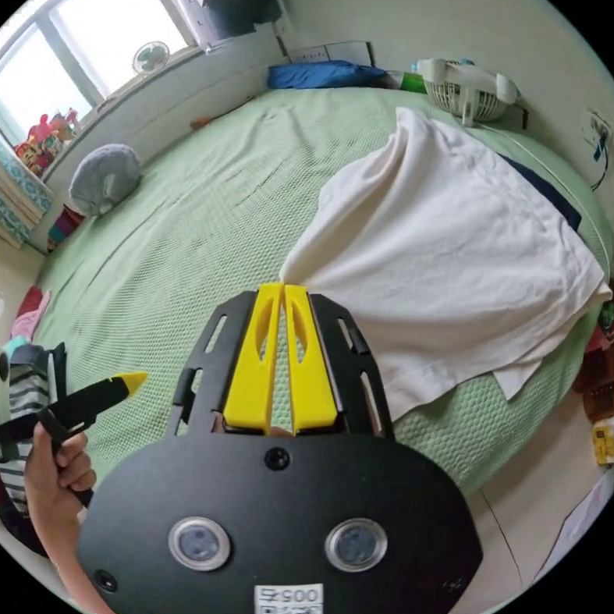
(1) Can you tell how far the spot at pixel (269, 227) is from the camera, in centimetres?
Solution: 29.5 centimetres
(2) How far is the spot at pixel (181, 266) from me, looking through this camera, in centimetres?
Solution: 32.6 centimetres
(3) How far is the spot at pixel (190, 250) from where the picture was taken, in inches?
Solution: 13.3 inches
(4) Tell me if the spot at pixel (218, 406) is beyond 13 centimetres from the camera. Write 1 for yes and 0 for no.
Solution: 0
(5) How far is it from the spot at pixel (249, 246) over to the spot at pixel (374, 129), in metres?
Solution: 0.390 metres
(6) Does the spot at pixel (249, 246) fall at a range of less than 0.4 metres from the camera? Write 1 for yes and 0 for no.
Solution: 1
